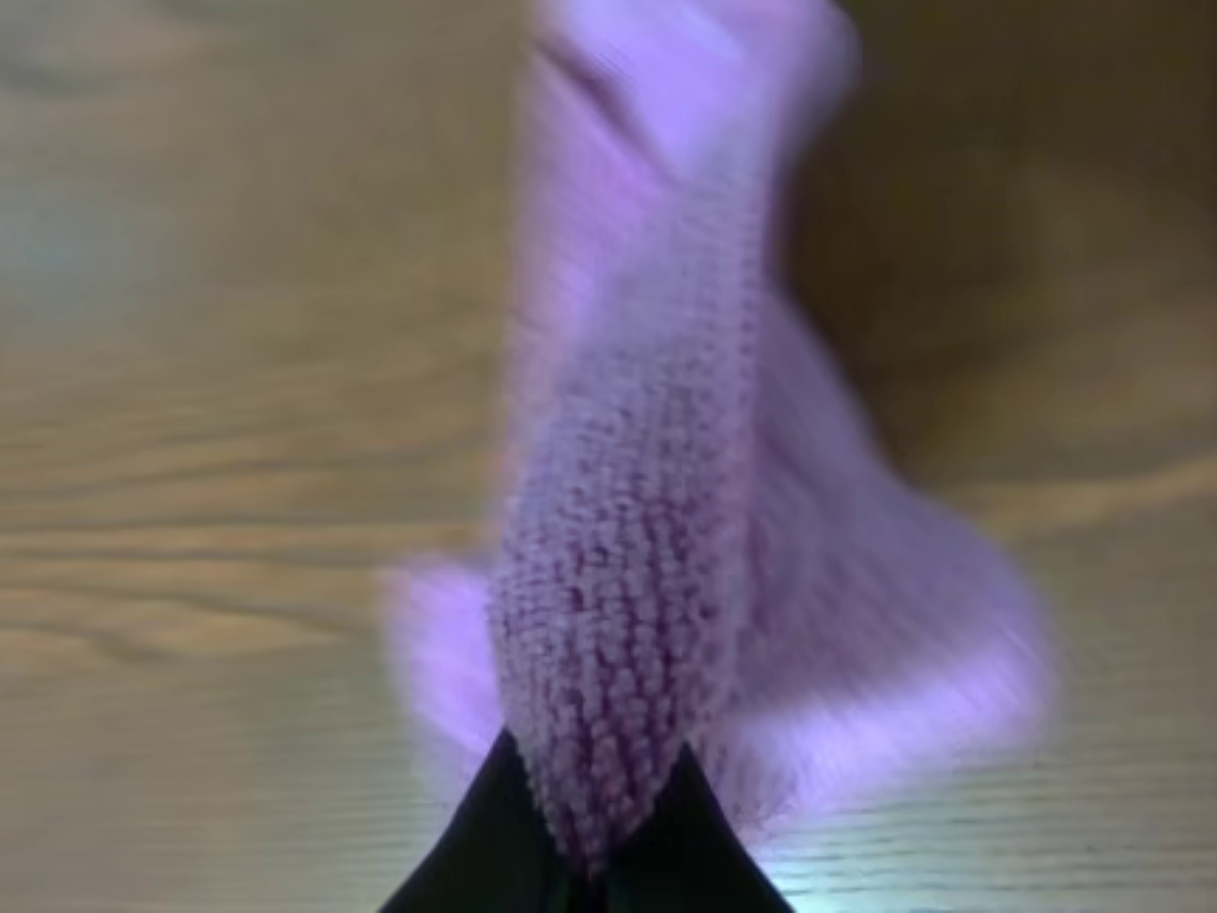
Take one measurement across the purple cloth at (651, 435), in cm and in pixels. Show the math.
Real size ≈ 22.5 cm
Opposite edges: (533, 65), (776, 822)
Apparent size = √((776 − 533)² + (822 − 65)²) = 795 px
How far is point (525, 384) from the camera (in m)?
0.272
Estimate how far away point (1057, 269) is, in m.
0.221
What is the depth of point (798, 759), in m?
0.227
